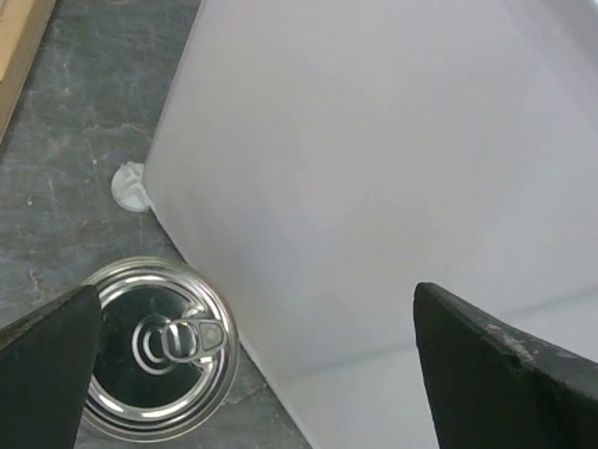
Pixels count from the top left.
In the comparison between the spot at pixel column 280, row 13 and the spot at pixel column 501, row 28, the closer to the camera is the spot at pixel column 501, row 28.
Between the spot at pixel column 298, row 120 and the spot at pixel column 280, row 13, the distance is 0.040 meters.
The spot at pixel column 166, row 35 lies at roughly 0.439 meters from the camera.
Relative to the camera, the spot at pixel column 152, row 388 sits at a depth of 0.243 meters.
The camera is separated from the spot at pixel column 234, row 7 by 0.207 meters.
The depth at the spot at pixel column 392, row 0 is 0.156 meters.
Seen from the camera, the spot at pixel column 298, row 120 lies at a depth of 0.211 meters.
